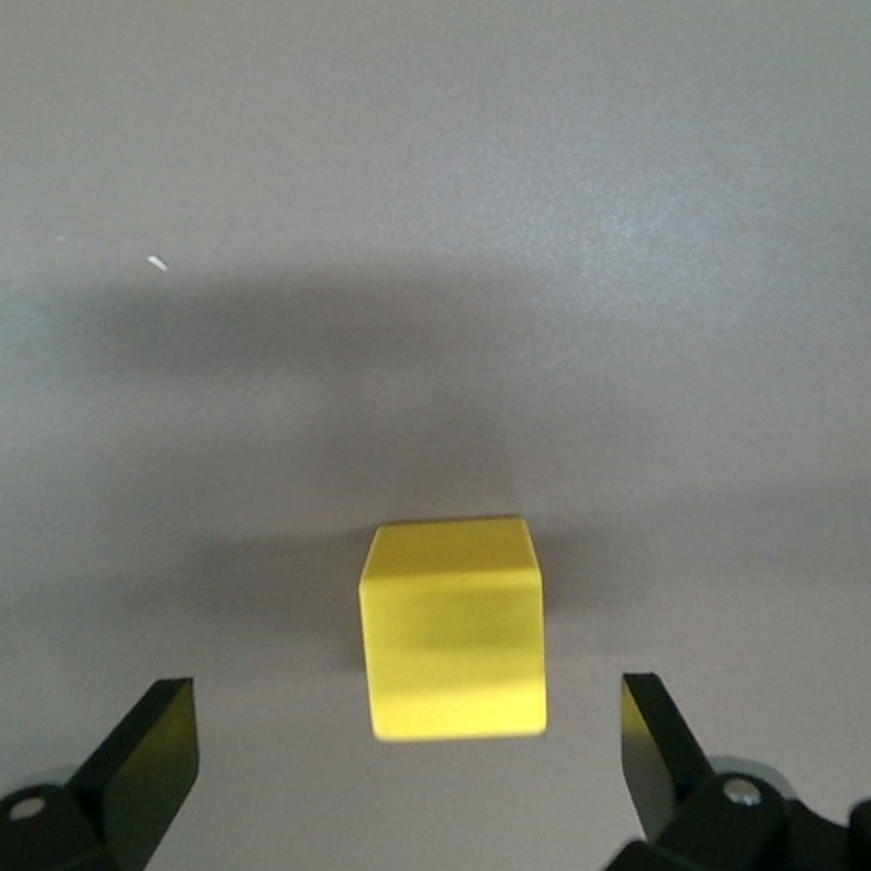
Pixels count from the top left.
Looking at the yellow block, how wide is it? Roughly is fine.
Around 5 centimeters, I'd say.

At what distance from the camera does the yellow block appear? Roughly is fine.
That's 20 centimeters.

